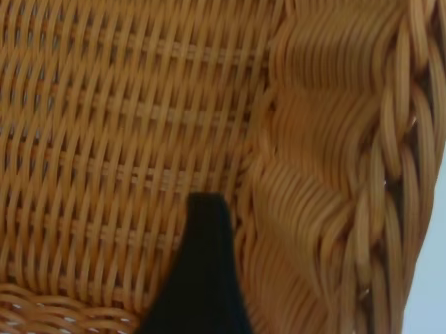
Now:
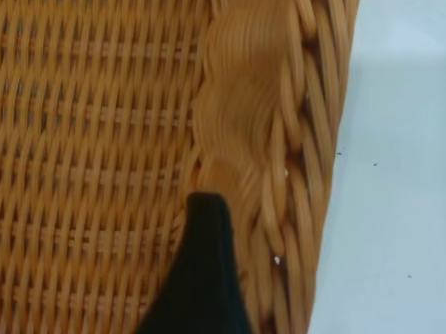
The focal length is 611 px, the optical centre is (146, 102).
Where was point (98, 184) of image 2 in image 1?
[165, 122]
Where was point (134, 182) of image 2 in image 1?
[202, 122]
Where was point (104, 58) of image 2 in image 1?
out of view
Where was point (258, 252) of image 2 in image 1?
[372, 175]
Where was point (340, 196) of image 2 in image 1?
hidden
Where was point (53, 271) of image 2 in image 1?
[113, 207]
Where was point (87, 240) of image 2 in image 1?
[150, 178]
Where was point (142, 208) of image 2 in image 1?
[209, 149]
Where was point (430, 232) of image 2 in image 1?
out of view
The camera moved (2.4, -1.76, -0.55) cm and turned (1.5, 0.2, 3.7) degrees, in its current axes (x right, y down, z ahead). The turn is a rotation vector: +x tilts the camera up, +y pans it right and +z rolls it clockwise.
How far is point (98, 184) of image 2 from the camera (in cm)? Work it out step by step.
Match in image 1: (165, 122)
Lens distortion: small
Without the rotation = (165, 122) rotated by (-1.5, -0.2, -3.7) degrees = (165, 137)
Disparity in x = 165 - 98 = 67 px
Pixels from centre = 165 - 146 = 19 px
Depth = (focal length * move right - pixels from centre * move ahead) / disparity = (611 * 2.4 - 19 * (-0.55)) / 67 = (1466.4 - (-10.45)) / 67 = 1476.85 / 67 = 22.0 cm
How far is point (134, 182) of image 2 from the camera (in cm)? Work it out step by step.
Match in image 1: (202, 122)
Lens distortion: small
Without the rotation = (202, 122) rotated by (-1.5, -0.2, -3.7) degrees = (202, 134)
Disparity in x = 202 - 134 = 68 px
Pixels from centre = 202 - 146 = 56 px
Depth = (focal length * move right - pixels from centre * move ahead) / disparity = (611 * 2.4 - 56 * (-0.55)) / 68 = (1466.4 - (-30.8)) / 68 = 1497.2 / 68 = 22.0 cm
